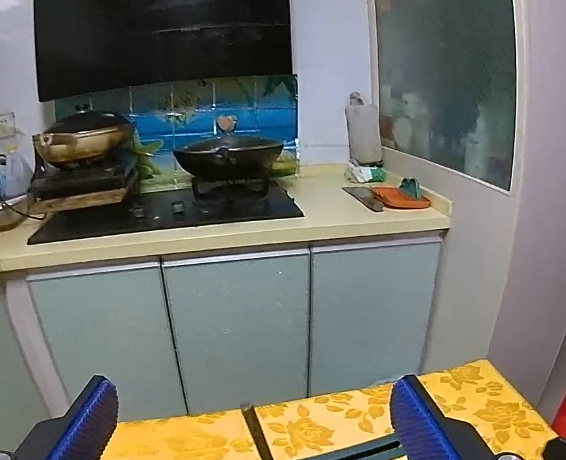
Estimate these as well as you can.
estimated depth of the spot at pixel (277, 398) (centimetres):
113
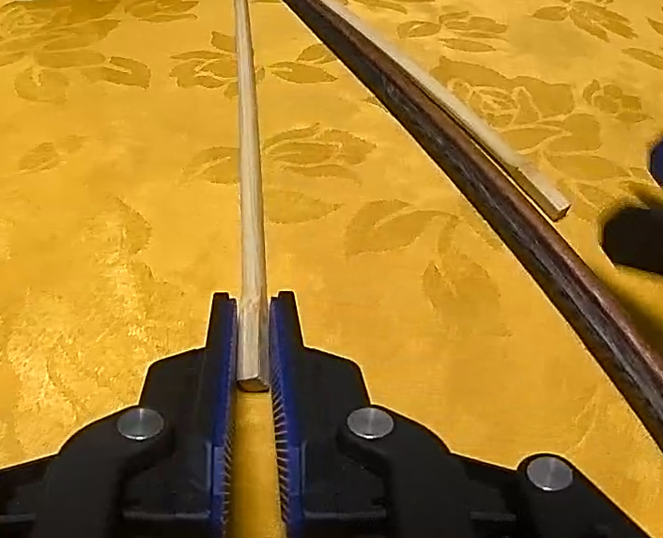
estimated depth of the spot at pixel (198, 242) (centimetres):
15
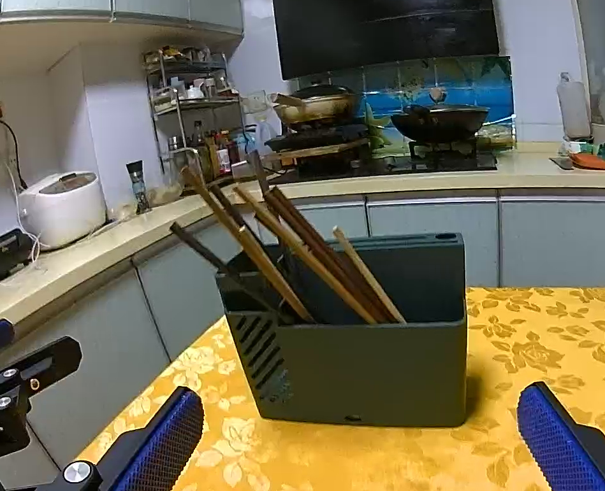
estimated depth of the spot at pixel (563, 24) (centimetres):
107
